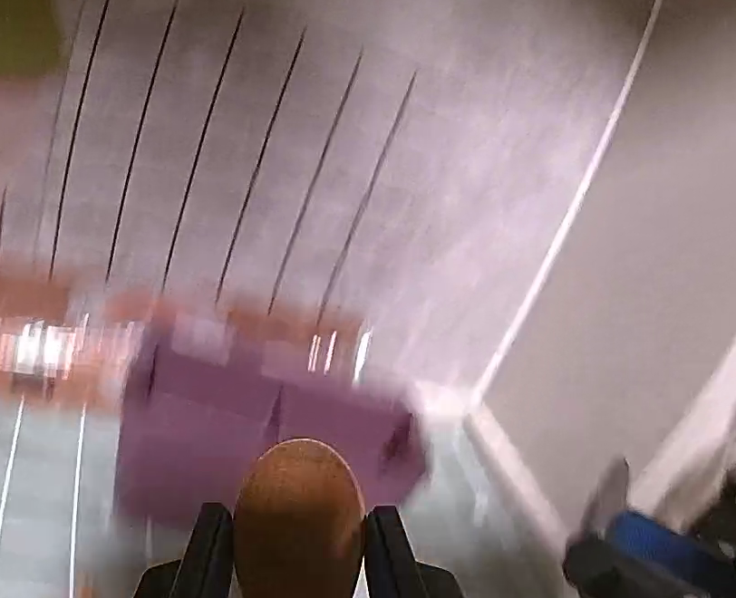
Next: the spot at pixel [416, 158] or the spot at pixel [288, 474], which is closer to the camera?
The spot at pixel [288, 474].
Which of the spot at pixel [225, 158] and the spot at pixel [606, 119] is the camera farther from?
The spot at pixel [606, 119].
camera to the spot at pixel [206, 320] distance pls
39.3cm.
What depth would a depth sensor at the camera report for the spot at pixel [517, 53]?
37.6cm.
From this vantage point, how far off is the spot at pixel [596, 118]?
42.3cm.
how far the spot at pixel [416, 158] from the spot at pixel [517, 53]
11.3cm.
